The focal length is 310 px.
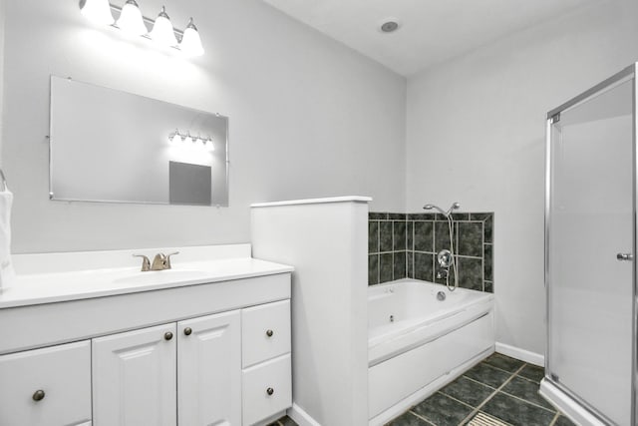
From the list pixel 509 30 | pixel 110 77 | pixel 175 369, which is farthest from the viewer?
pixel 509 30

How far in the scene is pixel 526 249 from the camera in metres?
2.28

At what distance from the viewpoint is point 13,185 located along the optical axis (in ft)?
4.28

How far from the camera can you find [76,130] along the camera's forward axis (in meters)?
1.43

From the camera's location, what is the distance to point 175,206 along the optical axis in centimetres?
171

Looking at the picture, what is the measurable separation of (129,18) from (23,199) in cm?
96

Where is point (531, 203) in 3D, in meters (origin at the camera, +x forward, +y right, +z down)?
(2.25, 1.57, -0.07)

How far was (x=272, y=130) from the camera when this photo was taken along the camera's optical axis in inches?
82.6

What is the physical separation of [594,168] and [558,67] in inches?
37.8

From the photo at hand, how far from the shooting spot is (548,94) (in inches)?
86.0

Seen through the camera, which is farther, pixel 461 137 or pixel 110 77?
pixel 461 137

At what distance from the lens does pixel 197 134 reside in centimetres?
178

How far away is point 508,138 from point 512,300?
126 cm

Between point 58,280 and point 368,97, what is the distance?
8.21 ft

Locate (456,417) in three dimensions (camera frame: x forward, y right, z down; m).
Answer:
(1.60, 0.72, 1.07)

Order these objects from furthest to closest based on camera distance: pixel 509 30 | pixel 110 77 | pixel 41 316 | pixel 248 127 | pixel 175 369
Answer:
pixel 509 30, pixel 248 127, pixel 110 77, pixel 175 369, pixel 41 316

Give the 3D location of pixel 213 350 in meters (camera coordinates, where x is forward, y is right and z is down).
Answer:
(1.30, -0.45, 0.59)

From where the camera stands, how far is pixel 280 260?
172cm

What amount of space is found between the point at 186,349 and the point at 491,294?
2256mm

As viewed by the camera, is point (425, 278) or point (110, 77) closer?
point (110, 77)

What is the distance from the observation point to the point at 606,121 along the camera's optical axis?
155 cm

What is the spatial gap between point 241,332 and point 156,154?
105 cm

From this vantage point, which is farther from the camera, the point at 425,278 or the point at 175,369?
the point at 425,278
